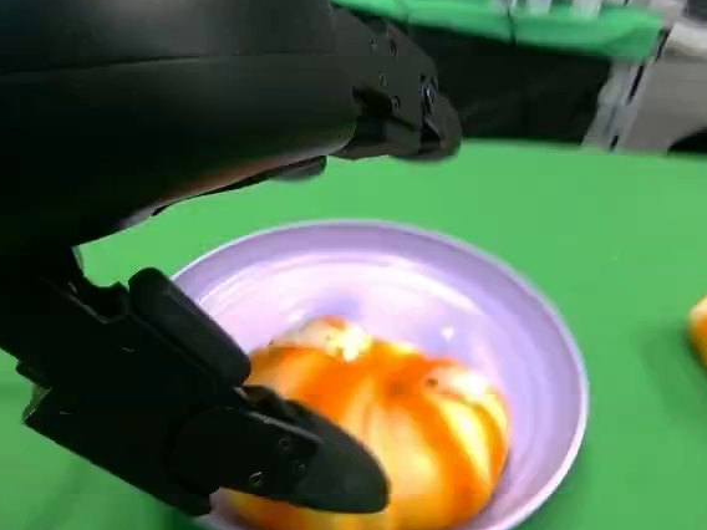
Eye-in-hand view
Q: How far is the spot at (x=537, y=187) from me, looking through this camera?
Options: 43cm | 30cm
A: 43cm
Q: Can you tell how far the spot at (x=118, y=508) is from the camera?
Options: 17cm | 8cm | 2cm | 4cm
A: 17cm
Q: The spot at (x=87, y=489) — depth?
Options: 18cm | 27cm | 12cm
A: 18cm
